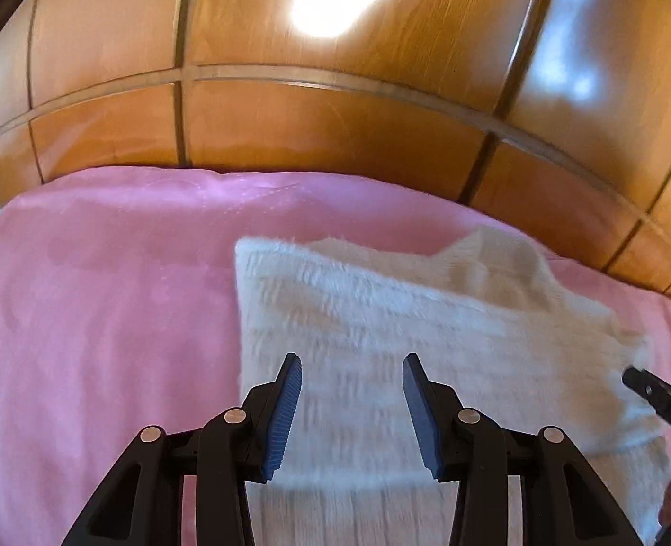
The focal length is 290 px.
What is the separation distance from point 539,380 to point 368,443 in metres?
0.13

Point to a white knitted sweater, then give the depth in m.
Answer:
(400, 313), 0.175 m

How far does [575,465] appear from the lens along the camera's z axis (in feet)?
0.14

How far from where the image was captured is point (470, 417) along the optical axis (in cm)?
7.0

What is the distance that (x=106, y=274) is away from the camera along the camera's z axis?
193 millimetres

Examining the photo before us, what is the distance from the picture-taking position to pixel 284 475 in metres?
0.12

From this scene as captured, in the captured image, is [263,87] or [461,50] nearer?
[461,50]

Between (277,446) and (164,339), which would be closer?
(277,446)

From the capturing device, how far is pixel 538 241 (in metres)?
0.38

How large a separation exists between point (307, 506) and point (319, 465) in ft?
0.08

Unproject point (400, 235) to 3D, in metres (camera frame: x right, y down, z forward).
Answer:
(0.064, -0.038, 0.283)

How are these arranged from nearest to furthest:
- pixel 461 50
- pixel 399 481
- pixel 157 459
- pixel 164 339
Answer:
pixel 157 459
pixel 399 481
pixel 164 339
pixel 461 50

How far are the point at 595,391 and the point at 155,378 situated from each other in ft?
1.07

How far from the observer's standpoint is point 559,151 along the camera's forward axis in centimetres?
27.9

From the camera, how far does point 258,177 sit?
305 millimetres

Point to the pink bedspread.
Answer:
(93, 313)

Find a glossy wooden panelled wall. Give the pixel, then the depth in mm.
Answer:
(353, 124), 305 mm

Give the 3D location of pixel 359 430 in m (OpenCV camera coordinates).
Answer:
(0.012, 0.082, 0.137)

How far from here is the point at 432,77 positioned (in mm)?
253

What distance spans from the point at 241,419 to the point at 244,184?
0.904 ft
